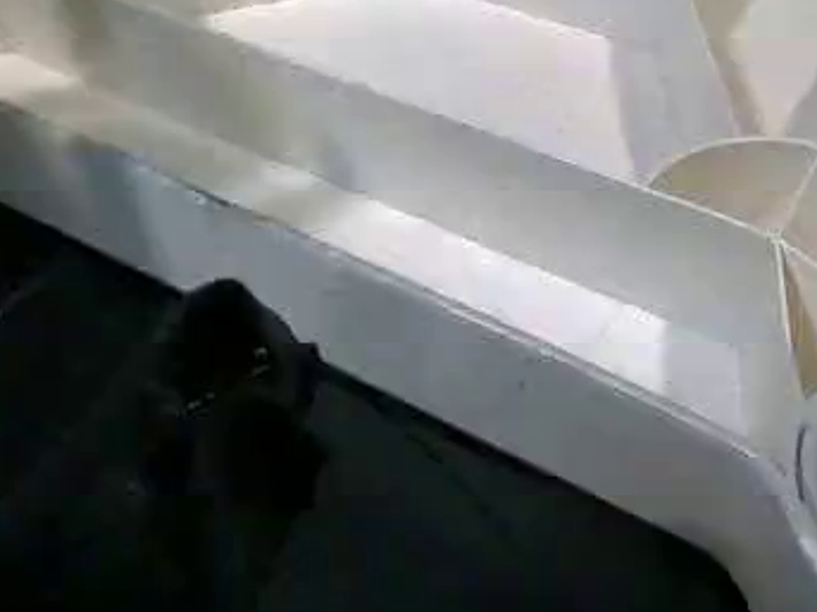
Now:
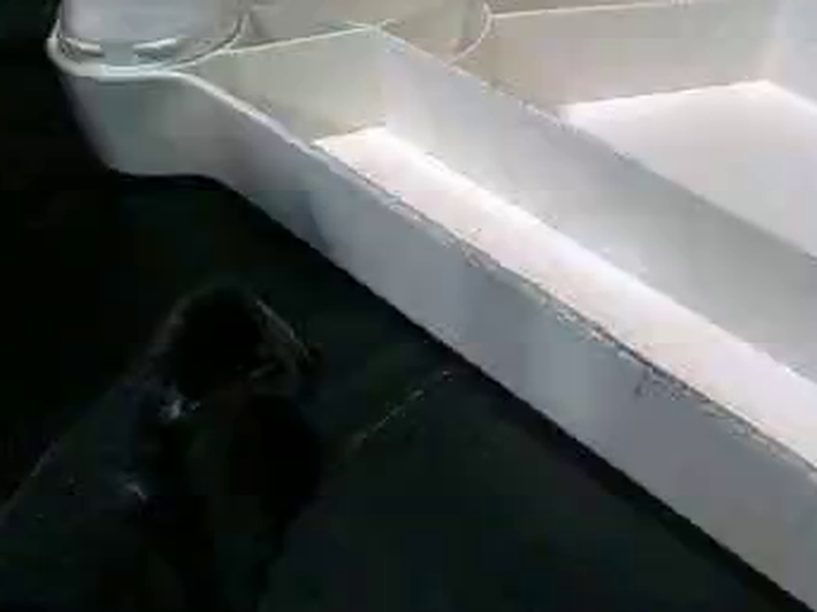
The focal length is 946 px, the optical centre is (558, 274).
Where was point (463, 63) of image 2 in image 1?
out of view
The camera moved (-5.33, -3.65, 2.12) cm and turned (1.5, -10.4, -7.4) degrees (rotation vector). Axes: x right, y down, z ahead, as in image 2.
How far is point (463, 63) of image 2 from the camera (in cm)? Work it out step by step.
In image 1: out of view, so can't triangulate
Depth ≈ 30.3 cm
